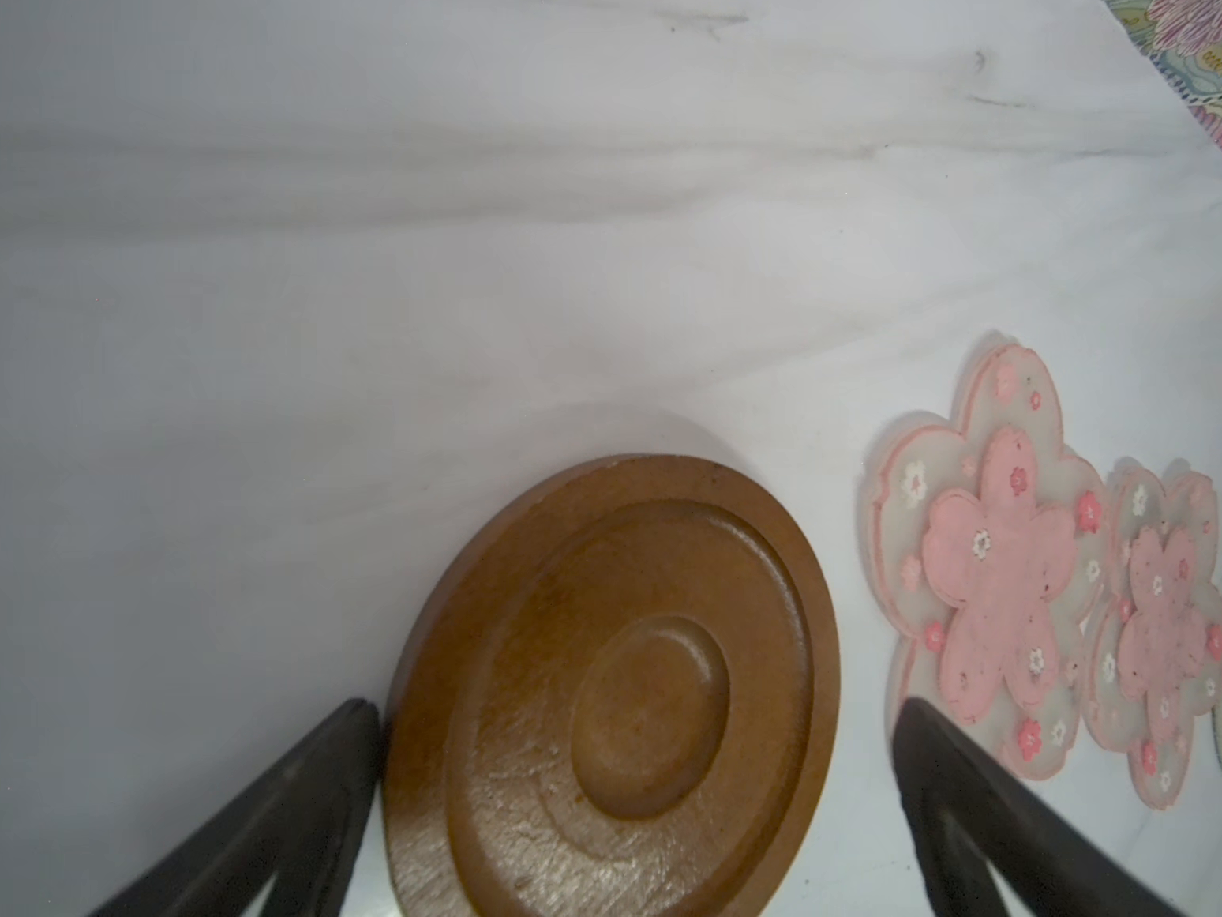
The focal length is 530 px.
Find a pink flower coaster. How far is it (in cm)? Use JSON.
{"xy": [1158, 635], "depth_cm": 26.0}
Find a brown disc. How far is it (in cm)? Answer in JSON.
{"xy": [610, 747], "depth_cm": 11.2}
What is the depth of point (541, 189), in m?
0.12
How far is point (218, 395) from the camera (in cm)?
8.9
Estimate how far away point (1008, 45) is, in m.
0.21
